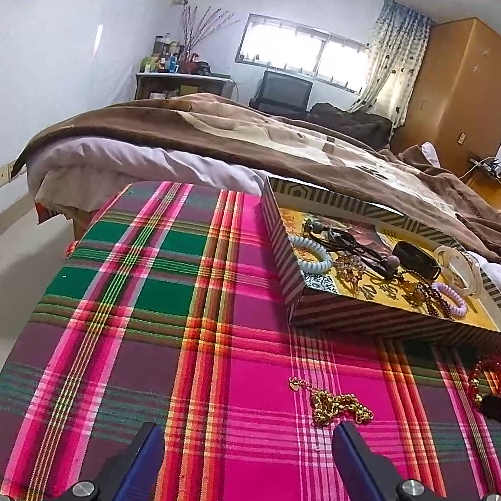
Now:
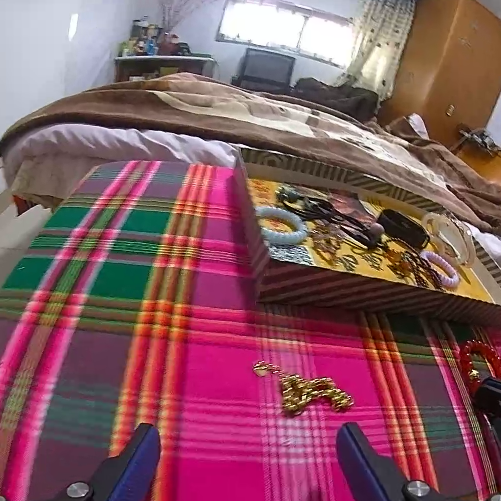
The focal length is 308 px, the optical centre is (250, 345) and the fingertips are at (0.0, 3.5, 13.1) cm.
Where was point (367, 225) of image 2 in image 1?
[384, 257]
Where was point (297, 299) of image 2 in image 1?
[325, 324]
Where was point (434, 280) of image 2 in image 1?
[444, 310]
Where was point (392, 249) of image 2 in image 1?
[407, 280]
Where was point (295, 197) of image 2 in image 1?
[320, 228]
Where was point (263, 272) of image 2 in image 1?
[296, 299]
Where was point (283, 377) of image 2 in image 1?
[313, 392]
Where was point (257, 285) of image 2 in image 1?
[289, 309]
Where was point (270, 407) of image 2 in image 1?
[303, 417]
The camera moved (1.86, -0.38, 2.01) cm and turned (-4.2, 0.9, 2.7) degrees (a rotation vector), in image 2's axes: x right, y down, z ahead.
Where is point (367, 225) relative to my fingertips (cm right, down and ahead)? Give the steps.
Match in image 1: (384, 257)
Lens distortion: too large to triangulate
Estimated depth ≈ 28.4 cm
Right of the camera ≈ 12.1 cm
Down from the camera ≈ -12.4 cm
From the fingertips = (right, down, depth) - fingertips = (12.1, -12.4, 28.4) - (0.0, 3.5, 13.1) = (12.1, -15.9, 15.3) cm
Is that point where the fingertips would close? no
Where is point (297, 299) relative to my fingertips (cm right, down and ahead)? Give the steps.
Match in image 1: (325, 324)
Lens distortion: small
With the camera's turn undone = (325, 324) rotated by (4.2, -0.9, -2.7) degrees = (319, 298)
Disparity in x = 319 - 297 = 22 px
Pixels from centre = 319 - 250 = 69 px
Depth = (focal length * move right - pixels from centre * move ahead) / disparity = (308 * 1.86 - 69 * 2.01) / 22 = (572.88 - 138.69) / 22 = 434.19 / 22 = 19.7 cm
Right of the camera = (x - centre x) * depth / focal length = (297 - 250) * 19.7 / 308 = 3.0 cm
Down from the camera = (y - centre y) * depth / focal length = (299 - 345) * 19.7 / 308 = -2.9 cm
From the fingertips = (right, down, depth) - fingertips = (3.0, -2.9, 19.7) - (0.0, 3.5, 13.1) = (3.0, -6.4, 6.6) cm
Is that point where the fingertips would close? no
